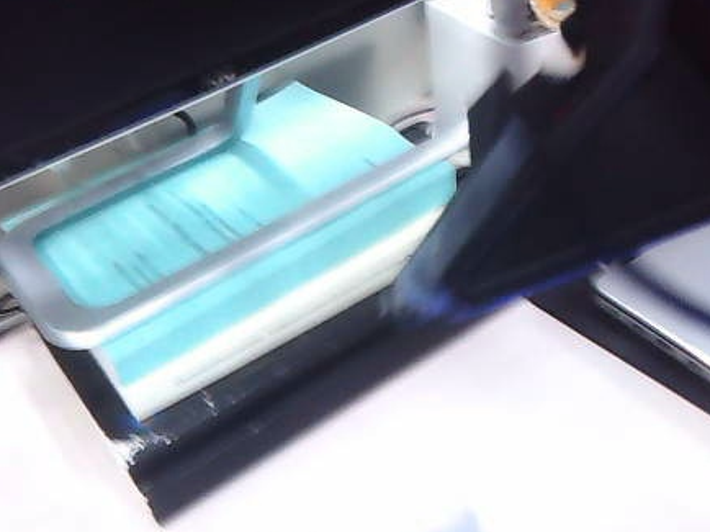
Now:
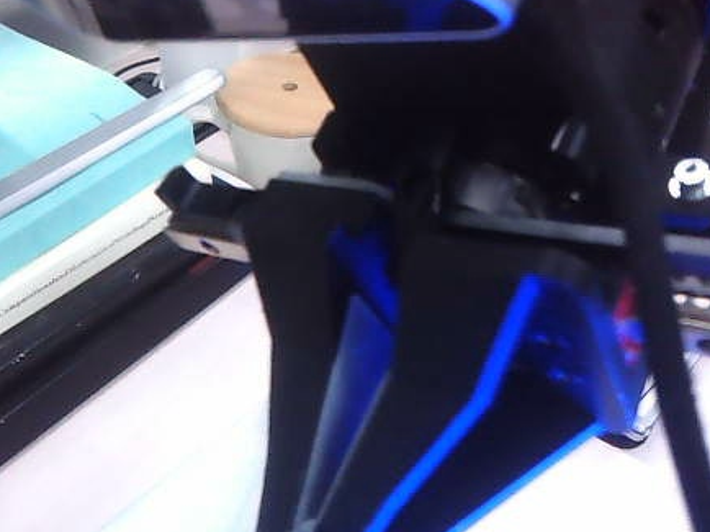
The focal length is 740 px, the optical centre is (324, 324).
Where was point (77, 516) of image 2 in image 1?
[317, 522]
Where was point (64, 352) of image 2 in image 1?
[320, 372]
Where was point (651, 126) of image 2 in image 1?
moved
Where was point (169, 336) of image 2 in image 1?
[414, 367]
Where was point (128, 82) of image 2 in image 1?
[402, 132]
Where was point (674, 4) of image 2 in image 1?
moved
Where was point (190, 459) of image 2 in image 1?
[423, 486]
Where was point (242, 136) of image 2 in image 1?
hidden
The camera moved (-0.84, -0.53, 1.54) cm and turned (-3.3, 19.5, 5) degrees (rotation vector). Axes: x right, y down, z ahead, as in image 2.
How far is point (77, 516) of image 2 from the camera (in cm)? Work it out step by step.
Same point in image 1: (317, 522)
Lens distortion: small
Without the rotation = (317, 522) rotated by (3.3, -19.5, -5) degrees = (73, 498)
Parallax in y = 498 - 516 = -18 px
Pixels from centre = 498 - 324 = 174 px
Depth = (focal length * move down - pixels from centre * move ahead) / parallax = (740 * (-0.53) - 174 * 1.54) / (-18) = (-392.2 - 267.96) / (-18) = -660.16 / (-18) = 36.7 cm
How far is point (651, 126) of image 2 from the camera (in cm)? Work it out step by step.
Same point in image 1: it moved, so can't triangulate
Depth: about 13.9 cm
